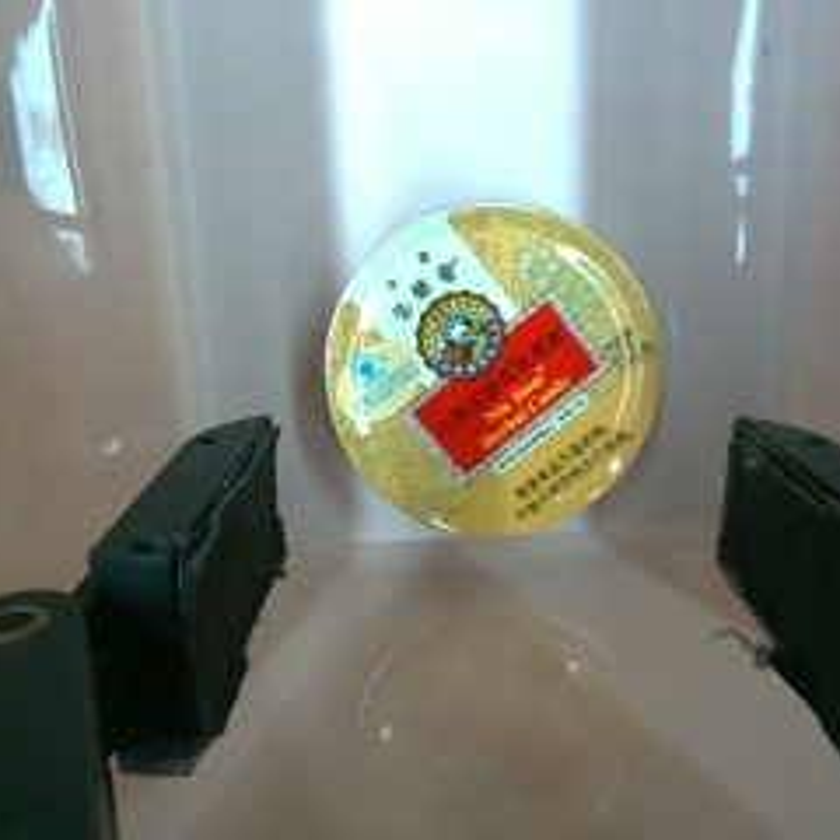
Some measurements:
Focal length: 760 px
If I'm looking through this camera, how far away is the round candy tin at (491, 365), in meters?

About 0.156 m from the camera.

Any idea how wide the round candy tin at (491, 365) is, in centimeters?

That'd be about 6.8 cm.

